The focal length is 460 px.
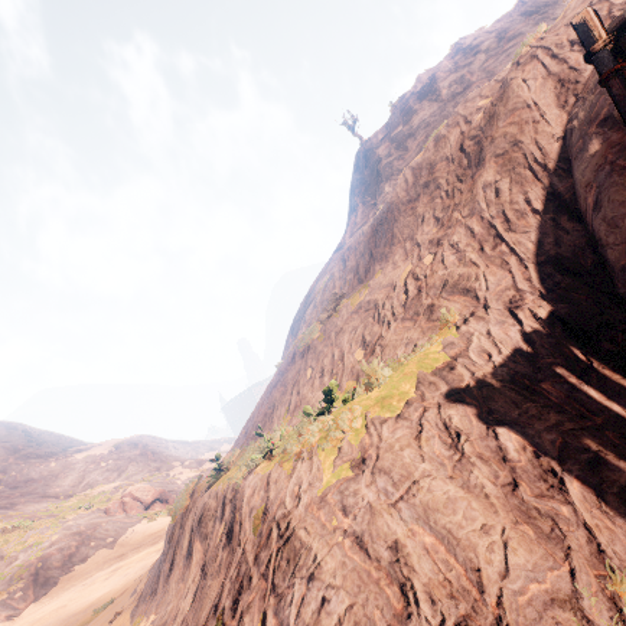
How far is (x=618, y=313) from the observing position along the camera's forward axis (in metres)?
6.38

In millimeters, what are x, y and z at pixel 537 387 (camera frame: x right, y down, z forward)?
(2788, 914, 5614)

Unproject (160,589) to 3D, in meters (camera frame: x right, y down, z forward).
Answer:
(-3.56, 6.52, 11.21)

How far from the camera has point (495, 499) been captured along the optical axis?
14.3 feet

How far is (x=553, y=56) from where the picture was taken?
8538 millimetres

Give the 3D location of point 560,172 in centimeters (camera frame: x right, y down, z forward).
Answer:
(429, -243, 775)

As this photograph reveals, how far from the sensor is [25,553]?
1204 inches

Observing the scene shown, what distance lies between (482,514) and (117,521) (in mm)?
38309

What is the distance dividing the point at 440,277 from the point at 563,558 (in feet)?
18.6

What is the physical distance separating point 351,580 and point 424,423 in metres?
1.97

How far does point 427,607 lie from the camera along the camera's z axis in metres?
3.68

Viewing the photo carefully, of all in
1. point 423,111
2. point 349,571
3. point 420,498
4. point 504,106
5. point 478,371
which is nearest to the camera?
point 349,571

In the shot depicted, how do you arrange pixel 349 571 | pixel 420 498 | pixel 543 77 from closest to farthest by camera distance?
pixel 349 571, pixel 420 498, pixel 543 77

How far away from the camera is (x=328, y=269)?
3392 cm

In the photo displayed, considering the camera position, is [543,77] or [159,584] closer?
[543,77]

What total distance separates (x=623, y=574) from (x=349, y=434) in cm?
294

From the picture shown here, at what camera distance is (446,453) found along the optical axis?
4.93 meters

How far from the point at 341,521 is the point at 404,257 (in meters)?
8.12

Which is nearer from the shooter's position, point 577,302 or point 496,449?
point 496,449

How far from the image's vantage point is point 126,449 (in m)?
62.0

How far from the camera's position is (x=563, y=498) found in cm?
427

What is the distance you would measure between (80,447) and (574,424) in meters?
72.8

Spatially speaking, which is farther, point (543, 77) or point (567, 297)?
point (543, 77)
